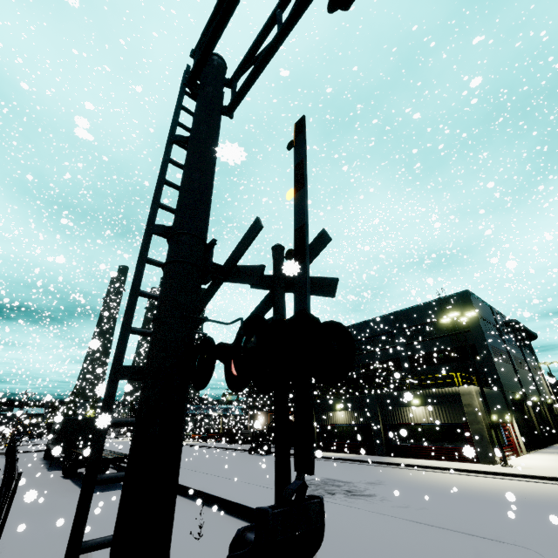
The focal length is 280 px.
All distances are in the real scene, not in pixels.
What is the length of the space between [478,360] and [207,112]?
1285 inches

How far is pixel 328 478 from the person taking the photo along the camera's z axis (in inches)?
653

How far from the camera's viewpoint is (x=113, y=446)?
45406 mm

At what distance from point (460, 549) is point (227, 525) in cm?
733

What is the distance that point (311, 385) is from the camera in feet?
10.2

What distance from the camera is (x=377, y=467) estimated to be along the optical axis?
65.1 feet

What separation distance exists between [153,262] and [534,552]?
1017cm

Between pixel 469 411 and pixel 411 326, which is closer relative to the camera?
pixel 469 411

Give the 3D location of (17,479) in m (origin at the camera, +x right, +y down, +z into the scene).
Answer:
(-4.12, 3.15, 4.40)

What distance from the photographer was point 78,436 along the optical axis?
2480 centimetres

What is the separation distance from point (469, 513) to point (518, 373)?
28963mm

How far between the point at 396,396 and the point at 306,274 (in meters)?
25.4

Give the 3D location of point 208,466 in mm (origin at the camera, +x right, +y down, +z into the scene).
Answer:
(-5530, 14805, 21984)

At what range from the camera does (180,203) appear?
3715 millimetres

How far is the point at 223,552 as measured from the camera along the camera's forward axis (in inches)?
308

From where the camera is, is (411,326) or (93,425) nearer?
(93,425)

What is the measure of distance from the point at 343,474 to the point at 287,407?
18.3m

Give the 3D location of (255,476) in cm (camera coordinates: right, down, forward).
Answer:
(-146, 1246, 1761)

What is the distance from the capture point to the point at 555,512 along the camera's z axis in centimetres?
982

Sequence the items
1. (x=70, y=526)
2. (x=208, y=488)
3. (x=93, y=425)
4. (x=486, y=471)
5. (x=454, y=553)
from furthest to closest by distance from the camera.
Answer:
(x=93, y=425) → (x=486, y=471) → (x=208, y=488) → (x=70, y=526) → (x=454, y=553)

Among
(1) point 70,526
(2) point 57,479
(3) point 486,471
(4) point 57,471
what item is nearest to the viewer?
(1) point 70,526

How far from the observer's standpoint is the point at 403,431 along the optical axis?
566 cm

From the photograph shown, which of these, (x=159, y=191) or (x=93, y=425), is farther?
(x=93, y=425)
